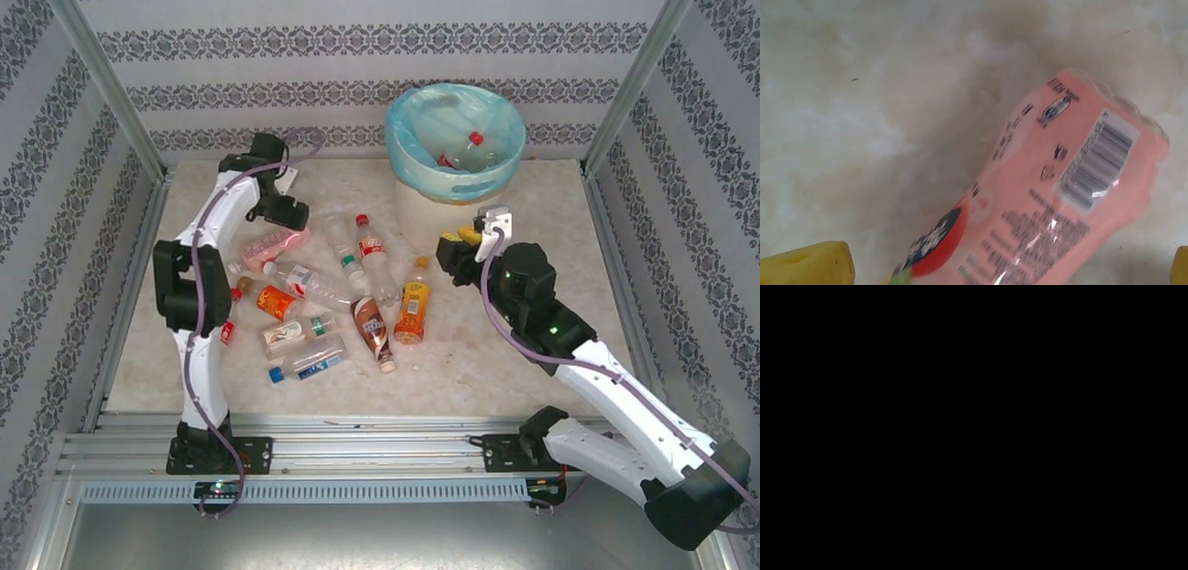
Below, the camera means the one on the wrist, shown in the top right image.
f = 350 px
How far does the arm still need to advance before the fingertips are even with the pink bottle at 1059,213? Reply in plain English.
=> For the fingertips to be even with the pink bottle at 1059,213, the arm must advance 3.6 cm.
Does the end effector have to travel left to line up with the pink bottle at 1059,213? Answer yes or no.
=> no
